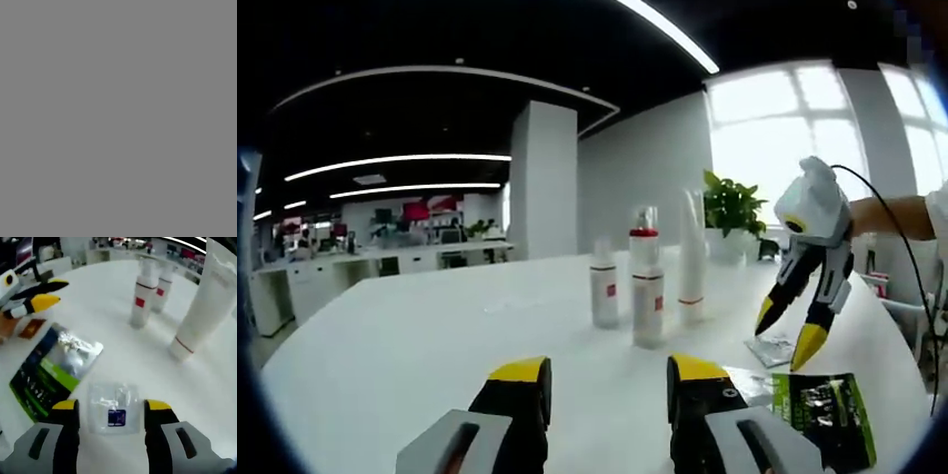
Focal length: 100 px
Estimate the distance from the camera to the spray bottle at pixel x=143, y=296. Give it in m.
0.136 m
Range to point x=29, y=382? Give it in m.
0.120 m
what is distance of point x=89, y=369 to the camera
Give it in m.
0.144 m
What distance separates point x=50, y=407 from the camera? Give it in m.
0.108 m
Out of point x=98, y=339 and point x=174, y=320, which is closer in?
Point x=98, y=339
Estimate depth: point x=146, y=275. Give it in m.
0.110 m
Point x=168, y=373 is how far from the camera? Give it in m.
0.150 m
